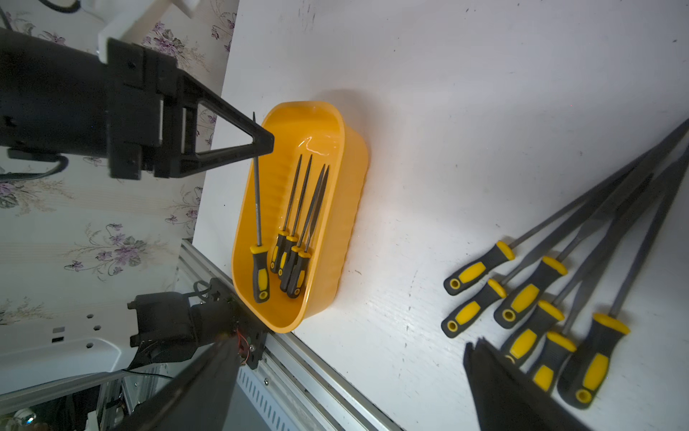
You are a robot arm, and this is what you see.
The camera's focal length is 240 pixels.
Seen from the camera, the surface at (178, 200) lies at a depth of 60.7 cm.
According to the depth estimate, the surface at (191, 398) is 7.2 cm from the camera.
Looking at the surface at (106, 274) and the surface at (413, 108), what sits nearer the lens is the surface at (413, 108).
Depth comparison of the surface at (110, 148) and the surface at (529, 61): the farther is the surface at (529, 61).
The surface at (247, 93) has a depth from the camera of 49.7 cm.
